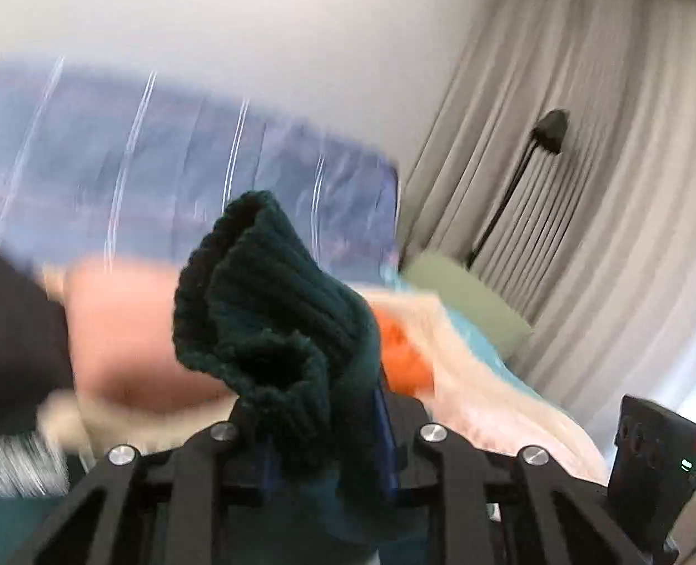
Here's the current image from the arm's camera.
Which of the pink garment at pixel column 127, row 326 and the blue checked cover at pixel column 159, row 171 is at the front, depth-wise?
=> pink garment
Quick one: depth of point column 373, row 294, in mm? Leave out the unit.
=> 789
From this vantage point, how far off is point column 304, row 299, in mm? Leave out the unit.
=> 90
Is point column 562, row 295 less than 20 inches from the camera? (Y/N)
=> N
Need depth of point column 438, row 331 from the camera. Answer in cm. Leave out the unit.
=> 89.0
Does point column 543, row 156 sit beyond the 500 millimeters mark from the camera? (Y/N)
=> Y
